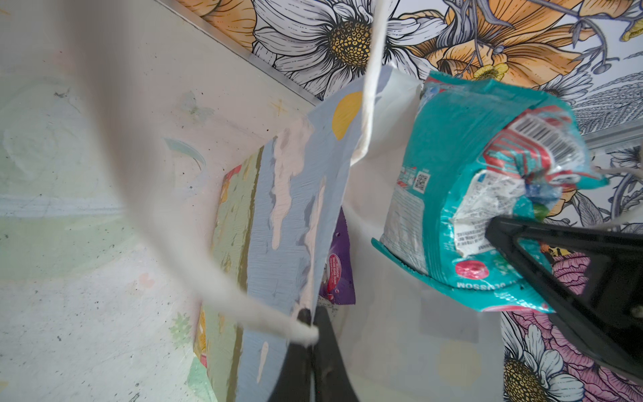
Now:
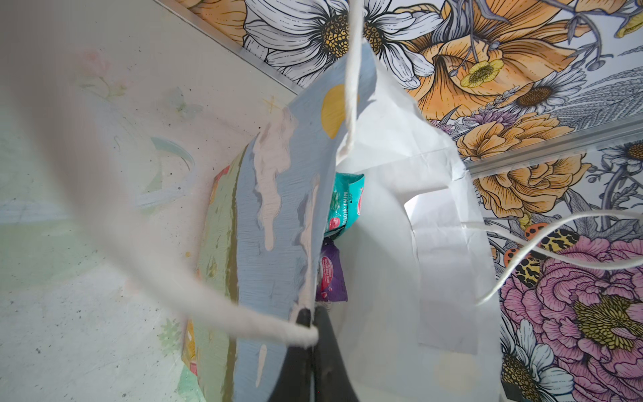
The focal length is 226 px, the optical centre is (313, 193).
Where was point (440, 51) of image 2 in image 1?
[445, 56]
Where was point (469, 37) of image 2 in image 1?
[473, 42]
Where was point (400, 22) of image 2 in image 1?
[405, 28]
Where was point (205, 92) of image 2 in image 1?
[216, 96]
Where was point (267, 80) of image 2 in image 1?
[275, 84]
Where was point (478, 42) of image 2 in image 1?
[482, 46]
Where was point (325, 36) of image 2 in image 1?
[331, 42]
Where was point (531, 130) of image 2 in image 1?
hidden
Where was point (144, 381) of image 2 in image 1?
[156, 372]
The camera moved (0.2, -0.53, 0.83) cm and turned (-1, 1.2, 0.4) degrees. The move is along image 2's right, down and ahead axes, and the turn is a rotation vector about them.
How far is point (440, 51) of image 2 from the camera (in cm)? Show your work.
In image 1: (445, 56)
Lens distortion: small, but non-square pixels can throw off triangulation
Depth by eye ≈ 38.9 cm
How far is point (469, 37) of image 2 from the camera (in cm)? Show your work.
In image 1: (473, 42)
Lens distortion: small, but non-square pixels can throw off triangulation
Depth by eye ≈ 36.5 cm
